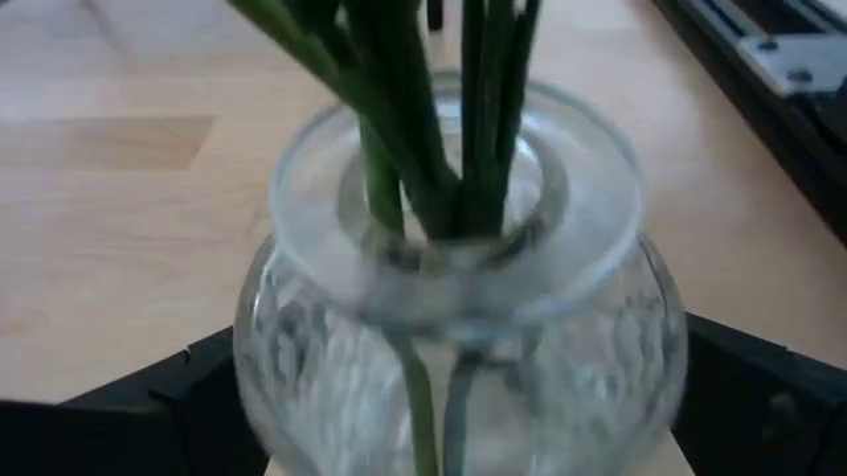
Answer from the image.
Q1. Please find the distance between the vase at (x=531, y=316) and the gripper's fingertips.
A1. Estimated at 0.034m.

